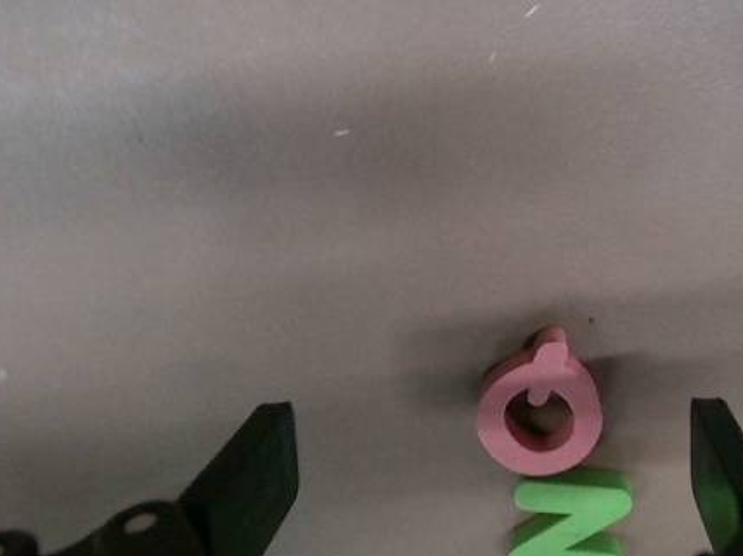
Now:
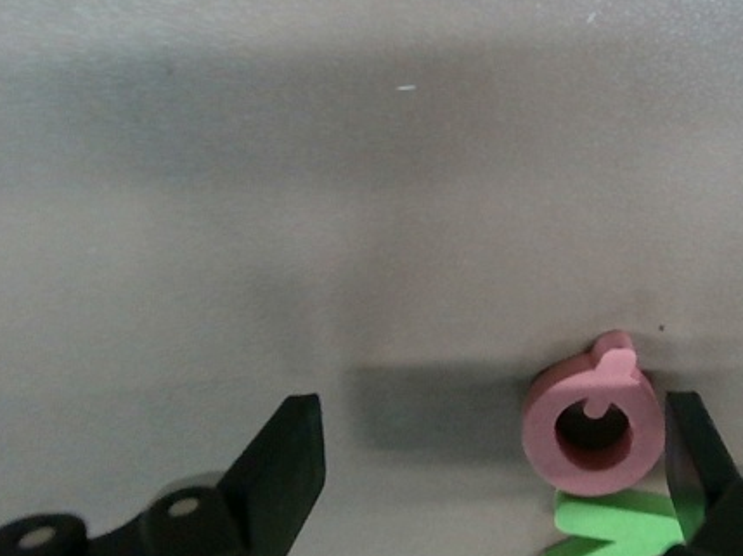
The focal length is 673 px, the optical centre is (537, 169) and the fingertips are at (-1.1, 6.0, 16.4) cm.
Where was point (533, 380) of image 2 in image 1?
[484, 375]
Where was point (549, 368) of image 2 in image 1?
[497, 364]
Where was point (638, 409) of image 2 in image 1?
[576, 395]
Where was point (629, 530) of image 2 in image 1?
[583, 504]
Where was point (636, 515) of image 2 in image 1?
[587, 489]
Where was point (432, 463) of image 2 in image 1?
[400, 457]
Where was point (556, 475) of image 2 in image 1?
[511, 459]
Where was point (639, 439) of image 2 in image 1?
[580, 421]
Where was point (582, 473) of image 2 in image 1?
[534, 455]
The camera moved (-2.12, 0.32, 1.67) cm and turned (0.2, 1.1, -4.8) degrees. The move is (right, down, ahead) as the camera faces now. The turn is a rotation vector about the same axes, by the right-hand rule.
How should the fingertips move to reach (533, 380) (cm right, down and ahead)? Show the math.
Same point in image 1: (484, 375)
Lens distortion: small
Without the rotation = (484, 375) rotated by (-0.2, -1.1, 4.8) degrees = (454, 372)
Shift in x = 454 - 533 = -79 px
Pixels from centre = 454 - 537 = -83 px
Depth = (focal length · move right - pixels from centre · move ahead) / shift = (673 · (-2.12) - (-83) · 1.67) / (-79) = (-1426.76 - (-138.61)) / (-79) = -1288.15 / (-79) = 16.3 cm
Right of the camera = (x - centre x) · depth / focal length = (533 - 537) · 16.3 / 673 = -0.1 cm
Down from the camera = (y - centre y) · depth / focal length = (380 - 169) · 16.3 / 673 = 5.1 cm
Offset = (right, down, depth) - fingertips = (-0.1, 5.1, 16.3) - (-1.1, 6.0, 16.4) = (1.0, -0.9, -0.1) cm
Between the fingers? yes
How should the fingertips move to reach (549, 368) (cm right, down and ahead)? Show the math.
Same point in image 1: (497, 364)
Lens distortion: small
Without the rotation = (497, 364) rotated by (-0.2, -1.1, 4.8) degrees = (468, 362)
Shift in x = 468 - 549 = -81 px
Pixels from centre = 468 - 537 = -69 px
Depth = (focal length · move right - pixels from centre · move ahead) / shift = (673 · (-2.12) - (-69) · 1.67) / (-81) = (-1426.76 - (-115.23)) / (-81) = -1311.53 / (-81) = 16.2 cm
Right of the camera = (x - centre x) · depth / focal length = (549 - 537) · 16.2 / 673 = 0.3 cm
Down from the camera = (y - centre y) · depth / focal length = (368 - 169) · 16.2 / 673 = 4.8 cm
Offset = (right, down, depth) - fingertips = (0.3, 4.8, 16.2) - (-1.1, 6.0, 16.4) = (1.4, -1.2, -0.2) cm
Between the fingers? maybe
